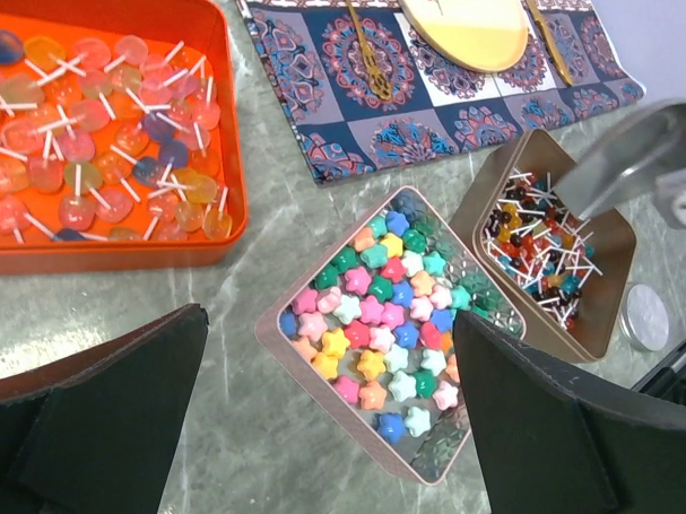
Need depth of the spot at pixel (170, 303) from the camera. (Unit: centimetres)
30.8 cm
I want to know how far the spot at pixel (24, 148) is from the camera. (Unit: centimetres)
28.4 cm
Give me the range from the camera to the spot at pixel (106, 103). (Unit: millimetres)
312 mm
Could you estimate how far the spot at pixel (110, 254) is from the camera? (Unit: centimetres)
26.2 cm
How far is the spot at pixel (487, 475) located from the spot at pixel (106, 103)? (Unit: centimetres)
33.0 cm
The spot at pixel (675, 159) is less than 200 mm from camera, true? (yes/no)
No
